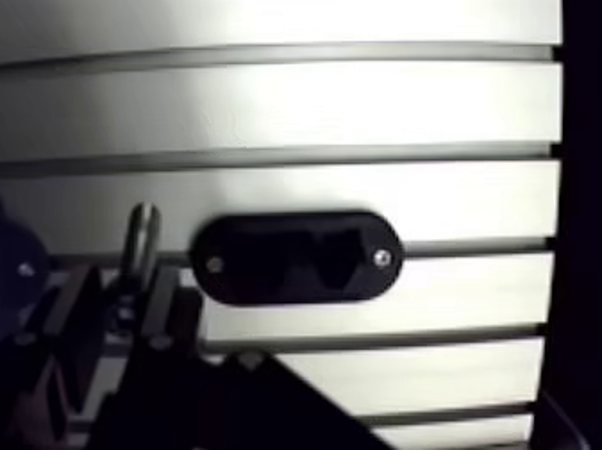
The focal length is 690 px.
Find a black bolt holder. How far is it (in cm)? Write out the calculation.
Pixel: (295, 258)
Edge pixels: (190, 262), (404, 254)
Span in the image = √((404 − 190)² + (262 − 254)²) = 214 px
Physical span ≈ 10.4 cm
Depth = focal length × physical span / span in the image = 690 × 10.4 / 214 = 33.5 cm
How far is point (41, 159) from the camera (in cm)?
33.1
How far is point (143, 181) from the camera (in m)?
0.33
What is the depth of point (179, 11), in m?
0.31
